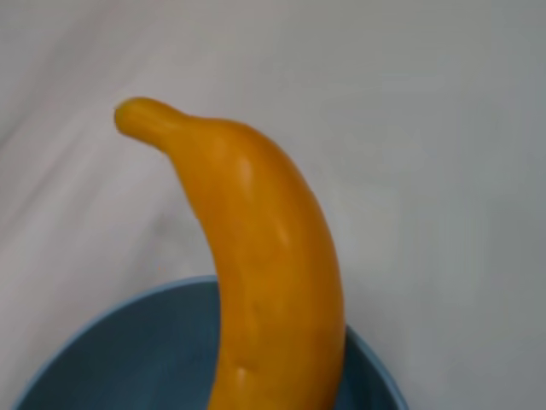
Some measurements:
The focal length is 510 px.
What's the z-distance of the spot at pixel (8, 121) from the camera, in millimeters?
404mm
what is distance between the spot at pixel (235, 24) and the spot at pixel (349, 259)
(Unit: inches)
8.5in
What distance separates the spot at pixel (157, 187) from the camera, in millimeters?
330mm
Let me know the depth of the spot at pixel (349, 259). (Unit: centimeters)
26.7cm
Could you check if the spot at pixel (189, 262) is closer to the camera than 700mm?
yes
